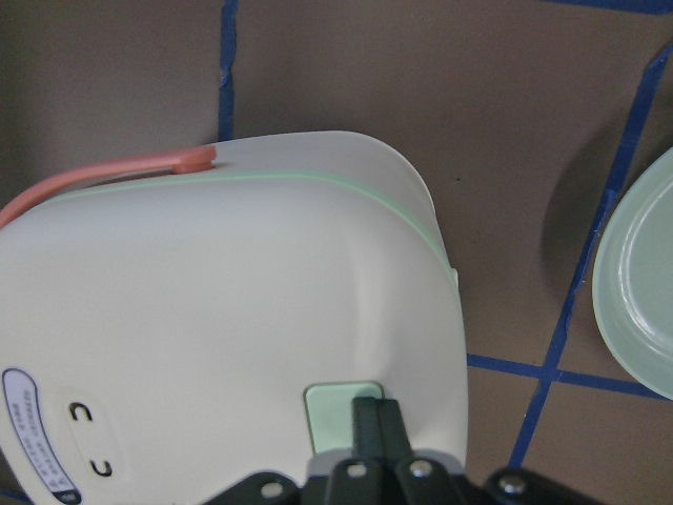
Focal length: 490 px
What's the distance from my viewpoint to the spot at <426, 219>?
Options: 0.615 m | 0.340 m | 0.188 m | 0.104 m
-> 0.188 m
Check whether the distance from the camera to the button at pixel <331, 415> is below 0.4 m.
Options: No | Yes
-> Yes
the spot at <174, 260> or the spot at <307, 39> nearer to camera
Options: the spot at <307, 39> | the spot at <174, 260>
-> the spot at <174, 260>
What distance is the spot at <585, 38> from the camera at?
Options: 0.062 m | 0.555 m | 0.268 m | 0.129 m
-> 0.268 m
camera distance: the spot at <392, 392> less than the spot at <460, 101>?
Options: Yes | No
-> Yes
